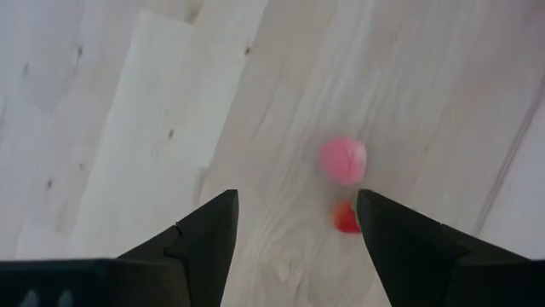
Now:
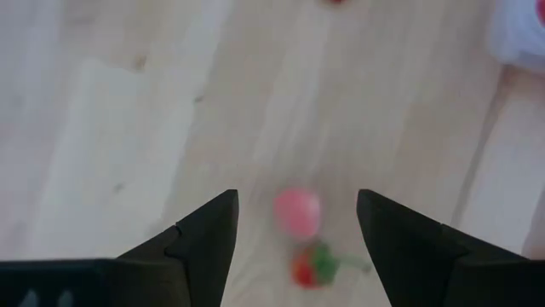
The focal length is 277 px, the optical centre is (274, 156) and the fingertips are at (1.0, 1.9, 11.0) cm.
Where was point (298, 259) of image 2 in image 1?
[339, 206]
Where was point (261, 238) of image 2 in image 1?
[305, 186]
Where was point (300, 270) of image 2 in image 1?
[341, 215]
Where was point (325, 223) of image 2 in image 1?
[369, 172]
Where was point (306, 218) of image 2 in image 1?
[351, 167]
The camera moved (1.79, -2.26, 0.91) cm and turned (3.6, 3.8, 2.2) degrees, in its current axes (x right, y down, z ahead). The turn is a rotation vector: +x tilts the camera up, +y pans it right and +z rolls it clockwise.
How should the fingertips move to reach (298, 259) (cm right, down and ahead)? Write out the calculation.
Match in image 1: (339, 206)
Lens distortion: small
Without the rotation = (339, 206) rotated by (-3.6, -3.8, -2.2) degrees = (323, 221)
Parallax in y = 221 - 259 = -38 px
Pixels from centre = 221 - 156 = 65 px
Depth = (focal length · move down - pixels from centre · move ahead) / parallax = (277 · (-2.26) - 65 · 0.91) / (-38) = (-626.02 - 59.15) / (-38) = -685.17 / (-38) = 18.0 cm
Right of the camera = (x - centre x) · depth / focal length = (298 - 274) · 18.0 / 277 = 1.6 cm
Down from the camera = (y - centre y) · depth / focal length = (259 - 156) · 18.0 / 277 = 6.7 cm
Offset = (right, down, depth) - fingertips = (1.6, 6.7, 18.0) - (1.0, 1.9, 11.0) = (0.6, 4.8, 7.0) cm
Would the fingertips close on that exact spot? no
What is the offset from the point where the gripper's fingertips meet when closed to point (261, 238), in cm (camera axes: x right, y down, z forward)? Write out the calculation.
Match in image 1: (305, 186)
Lens distortion: small
Without the rotation = (305, 186) rotated by (-3.6, -3.8, -2.2) degrees = (288, 203)
Parallax in y = 203 - 238 = -35 px
Pixels from centre = 203 - 156 = 47 px
Depth = (focal length · move down - pixels from centre · move ahead) / parallax = (277 · (-2.26) - 47 · 0.91) / (-35) = (-626.02 - 42.77) / (-35) = -668.79 / (-35) = 19.1 cm
Right of the camera = (x - centre x) · depth / focal length = (261 - 274) · 19.1 / 277 = -0.9 cm
Down from the camera = (y - centre y) · depth / focal length = (238 - 156) · 19.1 / 277 = 5.7 cm
Offset = (right, down, depth) - fingertips = (-0.9, 5.7, 19.1) - (1.0, 1.9, 11.0) = (-1.9, 3.8, 8.1) cm
Would the fingertips close on that exact spot? no
